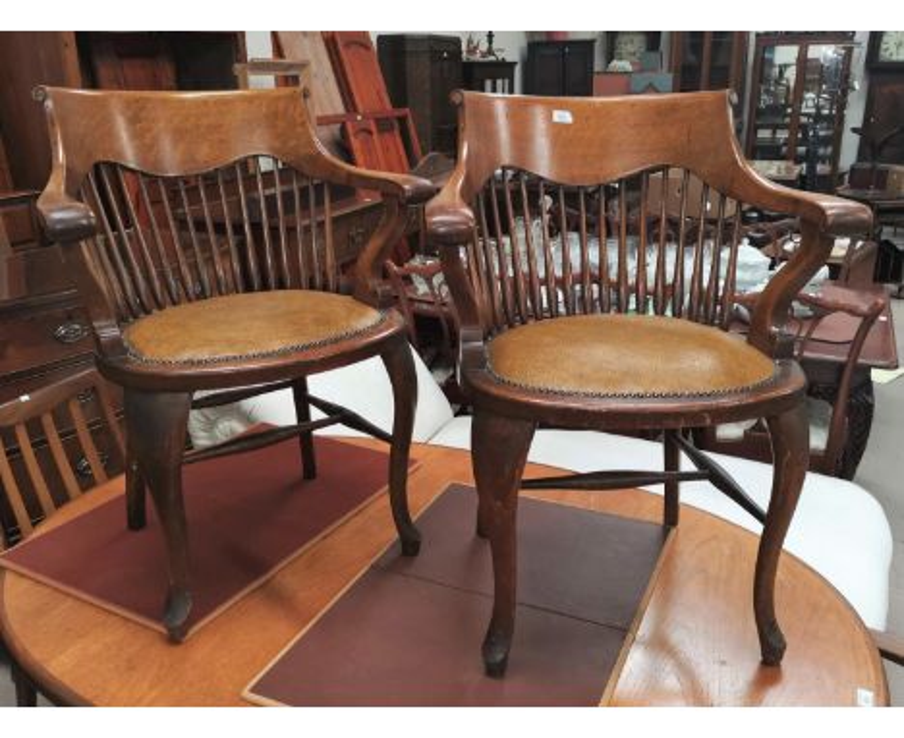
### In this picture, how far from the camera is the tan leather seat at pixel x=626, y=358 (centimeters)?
165 cm

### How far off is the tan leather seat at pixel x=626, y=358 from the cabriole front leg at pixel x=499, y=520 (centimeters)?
28 cm

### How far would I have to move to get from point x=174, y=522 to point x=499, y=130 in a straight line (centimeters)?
77 cm

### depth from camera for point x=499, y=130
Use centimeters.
189 cm

